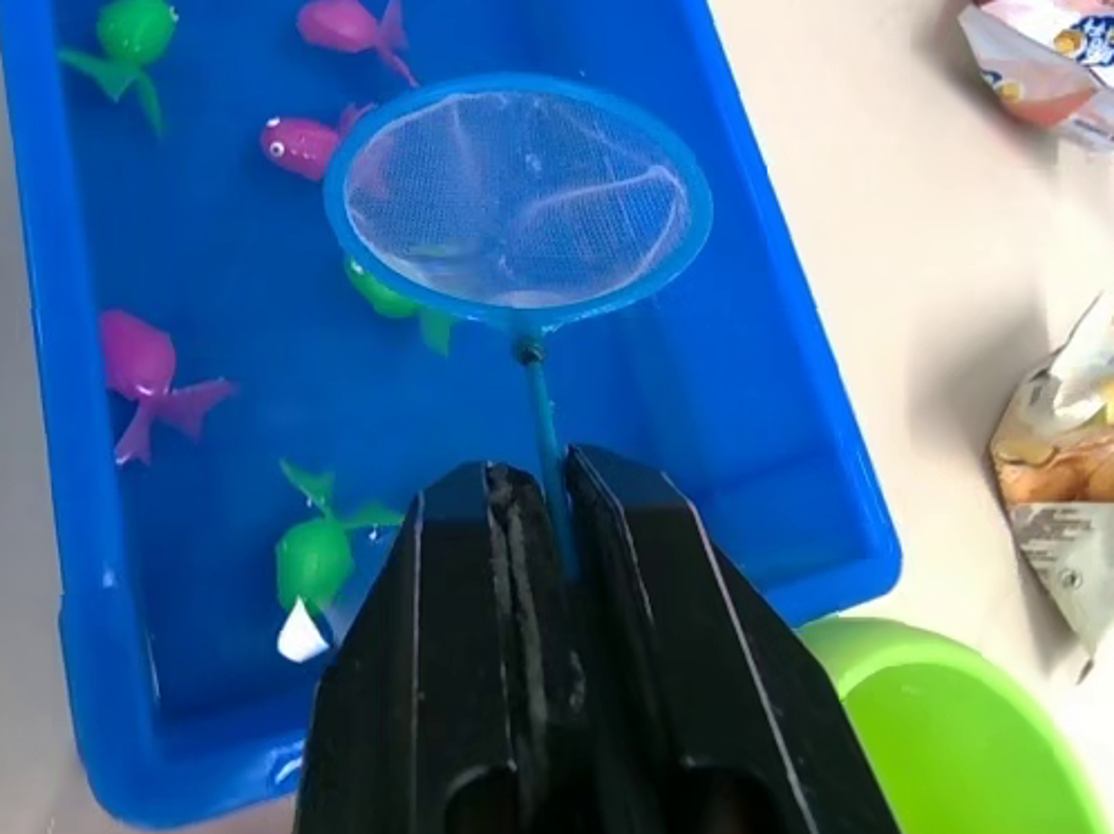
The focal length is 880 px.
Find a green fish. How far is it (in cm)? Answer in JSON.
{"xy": [135, 23], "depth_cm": 22.5}
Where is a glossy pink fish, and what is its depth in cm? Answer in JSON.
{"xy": [139, 361], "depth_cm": 20.6}
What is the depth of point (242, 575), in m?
0.210
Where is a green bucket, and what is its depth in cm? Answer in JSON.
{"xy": [996, 806], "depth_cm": 22.6}
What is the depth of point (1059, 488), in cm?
36.1
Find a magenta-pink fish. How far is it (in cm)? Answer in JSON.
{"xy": [334, 23], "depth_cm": 25.6}
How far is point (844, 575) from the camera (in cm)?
21.9
